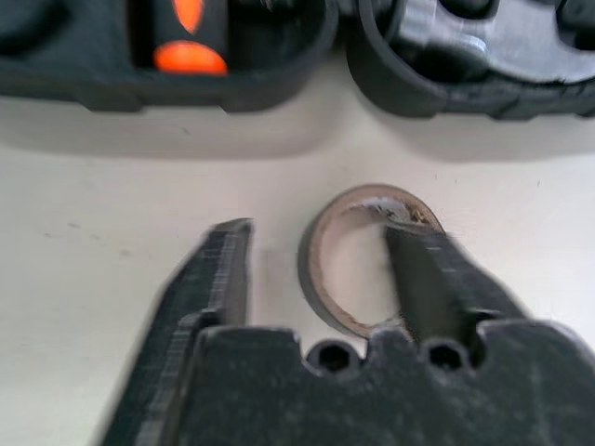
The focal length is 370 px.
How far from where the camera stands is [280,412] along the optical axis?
49mm

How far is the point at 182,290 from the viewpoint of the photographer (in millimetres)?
70

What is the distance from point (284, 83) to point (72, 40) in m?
0.057

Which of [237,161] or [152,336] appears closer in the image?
[152,336]

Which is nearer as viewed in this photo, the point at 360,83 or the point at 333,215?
the point at 333,215

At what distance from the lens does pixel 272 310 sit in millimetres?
114

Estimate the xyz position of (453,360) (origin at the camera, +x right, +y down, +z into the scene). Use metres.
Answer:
(0.027, 0.024, 0.062)

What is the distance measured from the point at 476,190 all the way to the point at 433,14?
0.065 meters

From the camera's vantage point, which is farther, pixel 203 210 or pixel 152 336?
pixel 203 210

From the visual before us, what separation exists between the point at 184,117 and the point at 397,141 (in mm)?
77

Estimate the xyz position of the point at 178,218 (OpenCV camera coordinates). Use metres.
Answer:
(-0.036, 0.000, 0.115)

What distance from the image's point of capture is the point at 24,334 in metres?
0.100

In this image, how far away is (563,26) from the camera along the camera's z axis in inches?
5.42

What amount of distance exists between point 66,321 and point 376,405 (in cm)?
9.3

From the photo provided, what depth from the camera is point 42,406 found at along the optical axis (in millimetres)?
98

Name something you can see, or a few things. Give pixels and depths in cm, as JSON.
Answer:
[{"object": "tape roll", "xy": [363, 255], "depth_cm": 12.0}]

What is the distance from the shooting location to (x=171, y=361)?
61 millimetres

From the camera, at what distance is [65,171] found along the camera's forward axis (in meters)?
0.112
